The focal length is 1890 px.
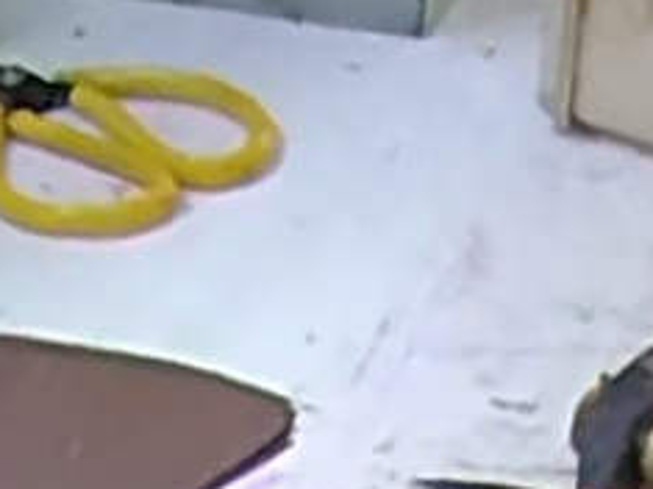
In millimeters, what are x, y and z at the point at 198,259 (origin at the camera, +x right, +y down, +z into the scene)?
(-40, 5, 594)

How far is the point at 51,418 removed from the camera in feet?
1.771

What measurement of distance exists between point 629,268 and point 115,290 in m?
0.156

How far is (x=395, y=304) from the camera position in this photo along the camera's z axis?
1.866ft

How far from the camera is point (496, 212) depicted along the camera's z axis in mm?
607

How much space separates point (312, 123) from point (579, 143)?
3.75 inches

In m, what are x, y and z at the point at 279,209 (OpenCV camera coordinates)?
(-0.015, -0.011, 0.624)

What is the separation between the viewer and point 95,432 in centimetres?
53.2

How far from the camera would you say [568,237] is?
596mm

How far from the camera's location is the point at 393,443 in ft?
1.693

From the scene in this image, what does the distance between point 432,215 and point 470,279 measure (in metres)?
0.036

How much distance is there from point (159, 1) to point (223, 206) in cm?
15.2

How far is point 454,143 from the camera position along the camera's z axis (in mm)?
651

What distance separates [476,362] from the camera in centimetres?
54.0

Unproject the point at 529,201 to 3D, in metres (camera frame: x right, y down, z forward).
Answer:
(0.066, -0.014, 0.613)

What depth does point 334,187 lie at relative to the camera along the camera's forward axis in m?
0.633
